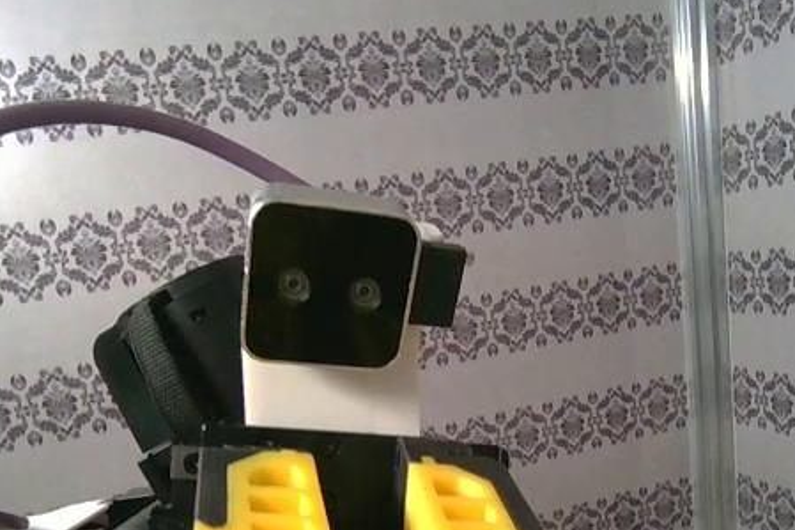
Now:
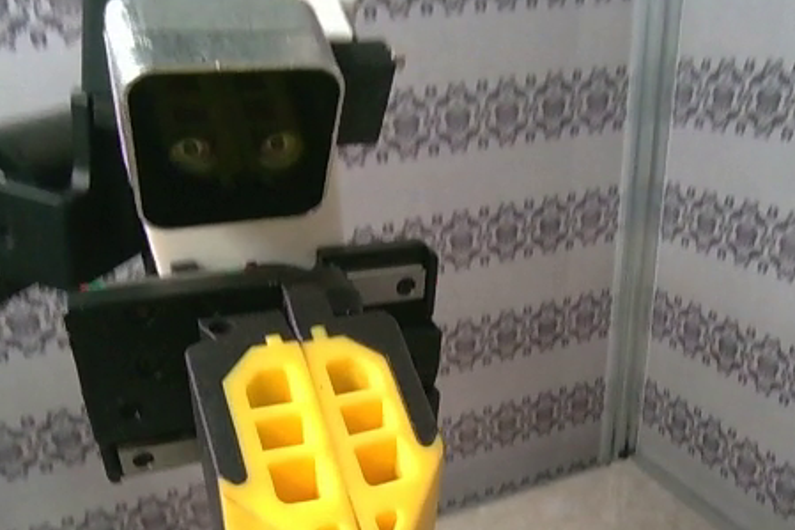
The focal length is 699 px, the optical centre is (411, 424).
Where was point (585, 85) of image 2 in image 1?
[637, 283]
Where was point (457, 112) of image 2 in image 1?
[513, 315]
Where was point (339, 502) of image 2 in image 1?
moved
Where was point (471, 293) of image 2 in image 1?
[541, 487]
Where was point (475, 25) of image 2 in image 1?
[525, 237]
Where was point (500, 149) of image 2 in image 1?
[558, 346]
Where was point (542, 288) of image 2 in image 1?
[615, 478]
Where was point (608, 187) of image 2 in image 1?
[672, 375]
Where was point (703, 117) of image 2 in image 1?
[762, 303]
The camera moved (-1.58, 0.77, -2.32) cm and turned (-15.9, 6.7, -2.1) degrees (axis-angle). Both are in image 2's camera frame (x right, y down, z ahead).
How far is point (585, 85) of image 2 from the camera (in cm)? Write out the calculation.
Same point in image 1: (637, 283)
Lens distortion: small
With the camera's turn undone = (637, 283) rotated by (15.9, -6.7, 2.1) degrees = (576, 80)
Parallax in x = 576 − 585 = -9 px, too small to triangulate
Estimated depth ≈ 79.3 cm
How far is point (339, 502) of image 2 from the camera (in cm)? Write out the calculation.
Same point in image 1: it moved, so can't triangulate
Estimated depth ≈ 14.6 cm
